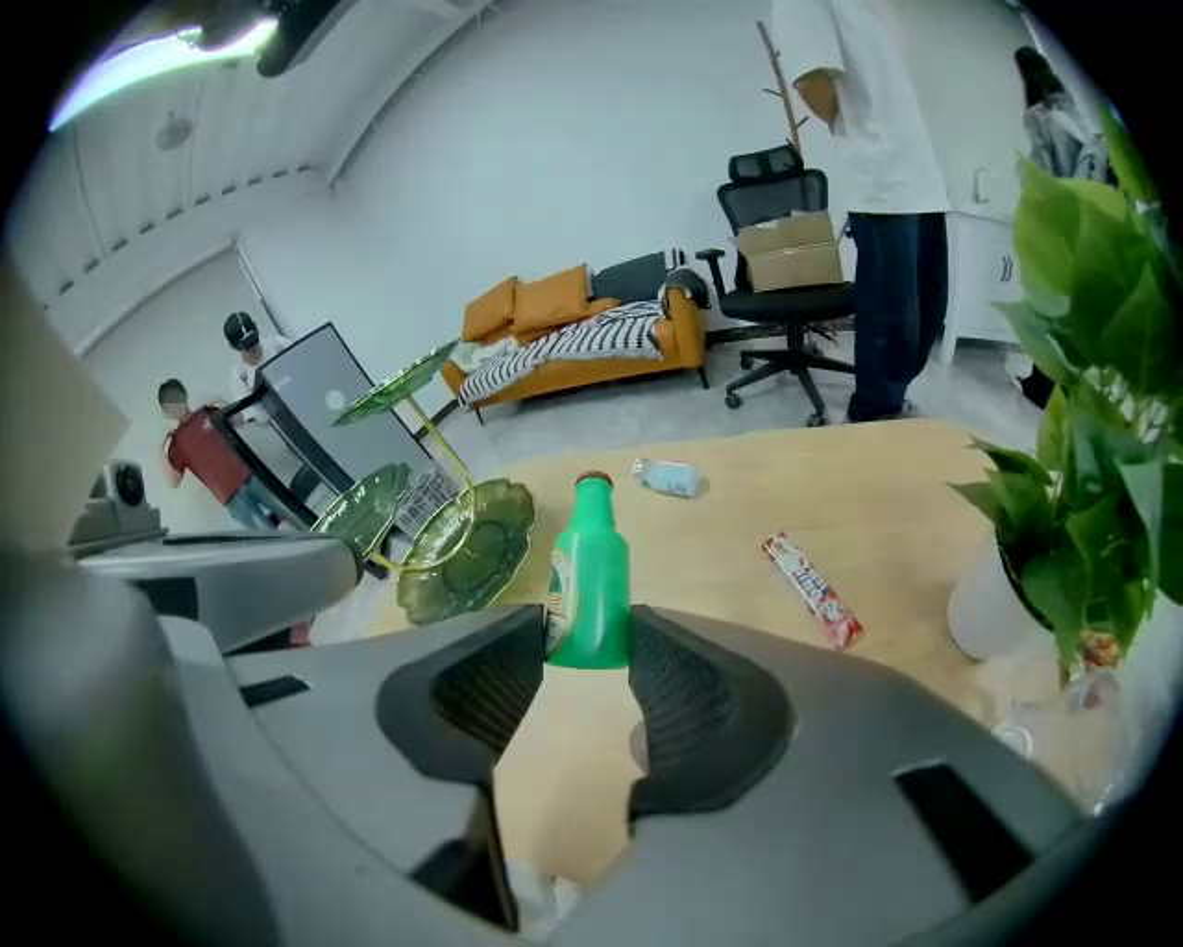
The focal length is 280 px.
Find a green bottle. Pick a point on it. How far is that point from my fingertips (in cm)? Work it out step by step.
Where the fingertips would meet: at (570, 603), depth ≈ 10.7 cm
Green bottle: at (594, 565), depth ≈ 11.0 cm
Ahead = object depth - fingertip depth = 11.0 - 10.7 = 0.3 cm
Right of the fingertips ≈ 1.0 cm
Down from the fingertips ≈ -1.5 cm
Distance = sqrt(ahead^2 + right^2 + down^2) = sqrt(0.3^2 + 1.0^2 + (-1.5)^2) = 1.8 cm
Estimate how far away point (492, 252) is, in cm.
168.6
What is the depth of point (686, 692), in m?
0.066
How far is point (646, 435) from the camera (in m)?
1.243
